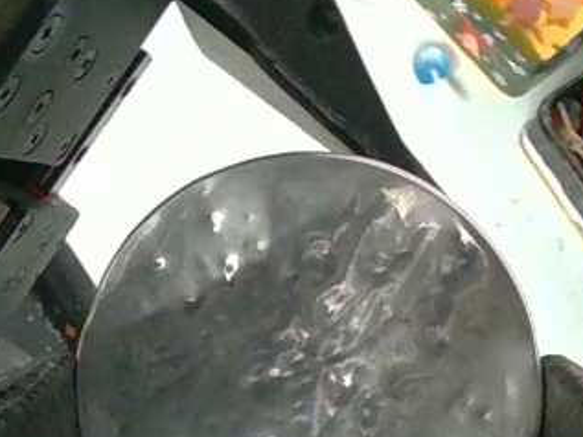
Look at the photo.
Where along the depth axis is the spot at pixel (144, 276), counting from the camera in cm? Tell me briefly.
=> Along the camera's viewing axis, the spot at pixel (144, 276) is 13.2 centimetres out.
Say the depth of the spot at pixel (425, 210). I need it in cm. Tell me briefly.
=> Relative to the camera, the spot at pixel (425, 210) sits at a depth of 13.1 centimetres.
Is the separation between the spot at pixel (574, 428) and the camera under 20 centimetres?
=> yes
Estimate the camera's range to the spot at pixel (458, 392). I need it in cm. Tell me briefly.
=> The estimated depth of the spot at pixel (458, 392) from the camera is 12.6 centimetres.
